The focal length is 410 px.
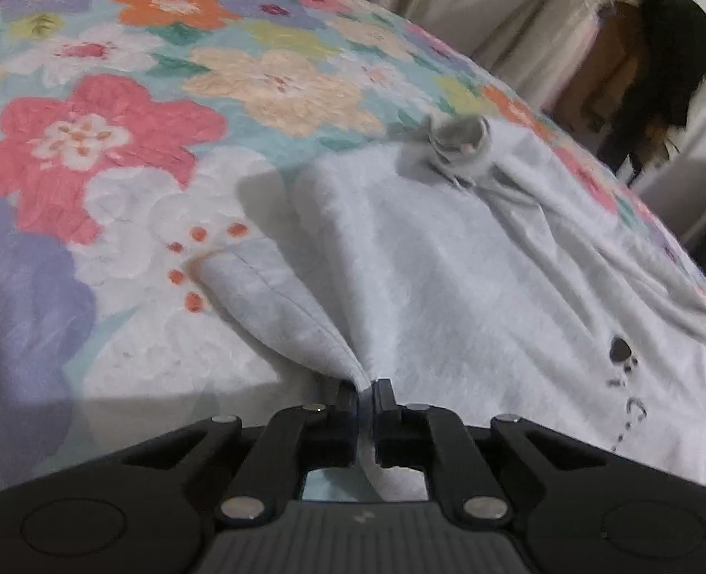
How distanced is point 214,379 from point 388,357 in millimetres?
69

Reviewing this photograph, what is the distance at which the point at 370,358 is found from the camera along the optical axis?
0.160 metres

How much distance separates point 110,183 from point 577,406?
10.99 inches

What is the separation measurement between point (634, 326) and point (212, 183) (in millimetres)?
331

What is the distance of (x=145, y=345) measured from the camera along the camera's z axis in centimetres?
14.3

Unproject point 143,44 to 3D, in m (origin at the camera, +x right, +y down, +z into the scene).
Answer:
(-0.183, -0.212, 0.284)

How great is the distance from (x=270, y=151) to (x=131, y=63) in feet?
0.498

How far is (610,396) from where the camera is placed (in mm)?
214

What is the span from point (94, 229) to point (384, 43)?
0.555 meters

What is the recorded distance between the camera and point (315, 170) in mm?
214

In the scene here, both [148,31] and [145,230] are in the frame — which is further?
[148,31]

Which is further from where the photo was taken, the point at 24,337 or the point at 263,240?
the point at 263,240

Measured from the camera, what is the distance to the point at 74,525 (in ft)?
0.155

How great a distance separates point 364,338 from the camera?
6.44 inches

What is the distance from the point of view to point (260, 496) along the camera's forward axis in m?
0.063

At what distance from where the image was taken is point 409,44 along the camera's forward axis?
61.4 centimetres

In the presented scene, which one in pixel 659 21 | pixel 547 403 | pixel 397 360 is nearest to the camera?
pixel 397 360

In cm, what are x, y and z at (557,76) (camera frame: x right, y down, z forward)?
(52.8, -55.1, 88.9)

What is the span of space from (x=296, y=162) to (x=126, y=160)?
4.14 inches

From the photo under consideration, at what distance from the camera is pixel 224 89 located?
0.278m

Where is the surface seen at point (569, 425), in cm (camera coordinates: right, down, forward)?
(11.4, 7.3, 19.0)

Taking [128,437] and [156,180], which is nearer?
[128,437]

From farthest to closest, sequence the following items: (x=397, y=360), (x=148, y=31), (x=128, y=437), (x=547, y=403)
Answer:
(x=148, y=31) > (x=547, y=403) > (x=397, y=360) > (x=128, y=437)
